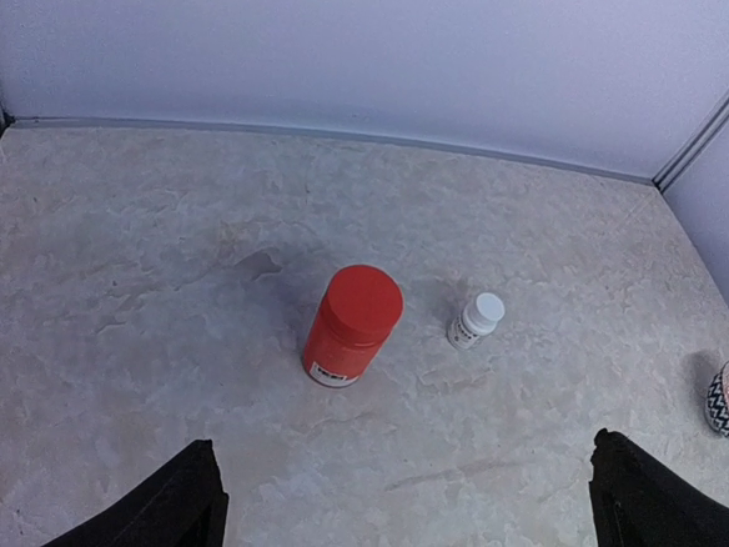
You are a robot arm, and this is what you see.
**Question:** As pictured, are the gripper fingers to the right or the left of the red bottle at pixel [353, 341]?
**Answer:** right

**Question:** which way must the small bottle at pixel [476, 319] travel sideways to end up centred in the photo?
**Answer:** left

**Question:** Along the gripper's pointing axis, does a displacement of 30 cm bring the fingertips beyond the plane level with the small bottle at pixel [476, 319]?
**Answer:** yes

